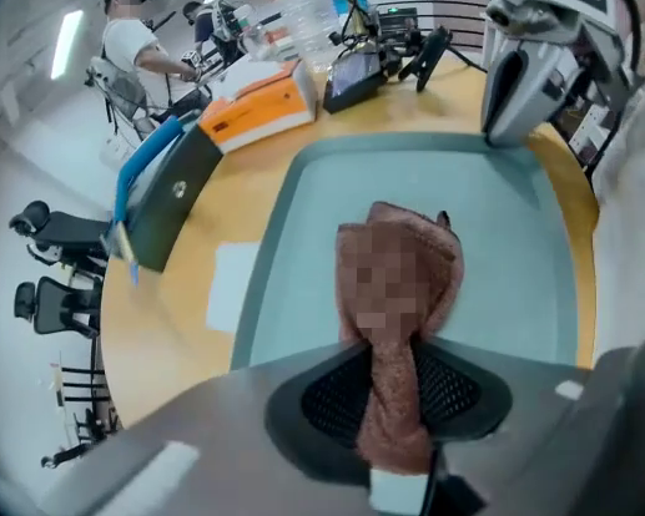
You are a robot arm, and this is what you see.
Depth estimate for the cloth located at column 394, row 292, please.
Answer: Approx. 11.3 cm.
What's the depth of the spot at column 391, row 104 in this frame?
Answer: Approx. 19.0 cm.
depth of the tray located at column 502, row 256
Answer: Approx. 10.0 cm.
